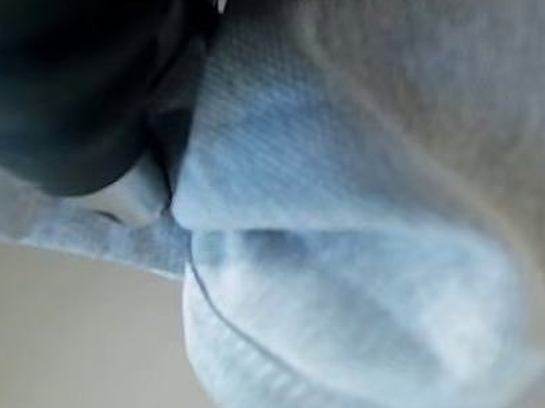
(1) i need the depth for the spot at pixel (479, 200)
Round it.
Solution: Roughly 8 cm from the viewpoint.
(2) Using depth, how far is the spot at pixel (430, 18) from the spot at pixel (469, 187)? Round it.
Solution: My estimate is 3 cm.
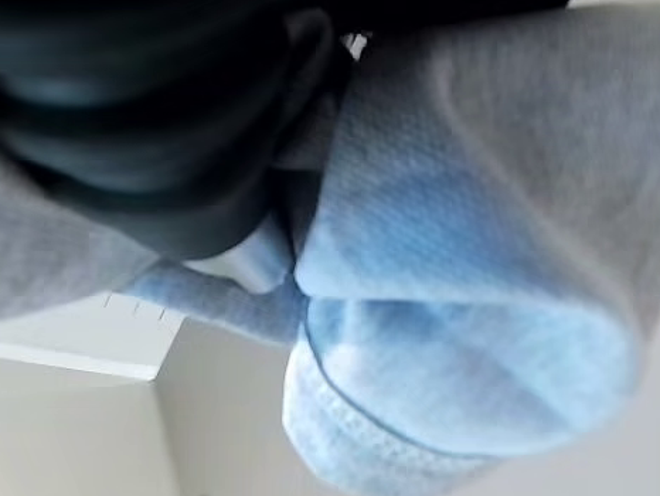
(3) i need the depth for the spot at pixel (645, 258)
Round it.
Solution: Roughly 8 cm from the viewpoint.
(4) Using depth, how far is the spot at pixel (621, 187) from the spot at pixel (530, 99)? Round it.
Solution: My estimate is 2 cm.
